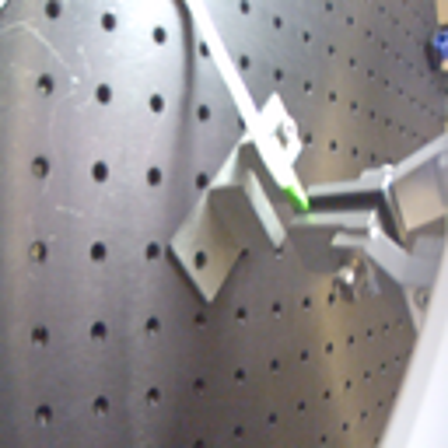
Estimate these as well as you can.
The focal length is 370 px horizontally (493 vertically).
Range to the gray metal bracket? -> 17 centimeters
